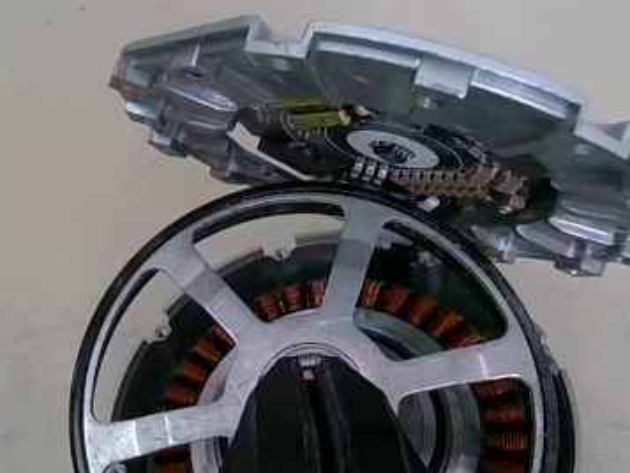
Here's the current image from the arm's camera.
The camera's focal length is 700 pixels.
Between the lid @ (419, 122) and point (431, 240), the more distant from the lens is point (431, 240).
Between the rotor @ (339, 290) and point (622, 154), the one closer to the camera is point (622, 154).
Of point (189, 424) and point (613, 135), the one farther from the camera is point (189, 424).
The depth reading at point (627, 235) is 0.10 m.
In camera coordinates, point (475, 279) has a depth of 0.11 m.
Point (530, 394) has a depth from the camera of 0.11 m.
